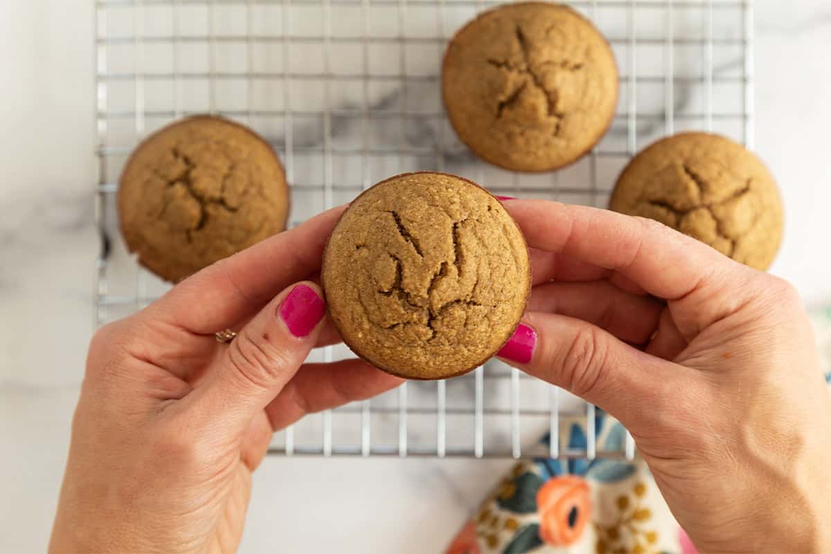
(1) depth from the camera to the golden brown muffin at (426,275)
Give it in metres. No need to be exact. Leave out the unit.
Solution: 0.30
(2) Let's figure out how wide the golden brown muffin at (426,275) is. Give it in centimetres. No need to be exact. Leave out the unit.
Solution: 7
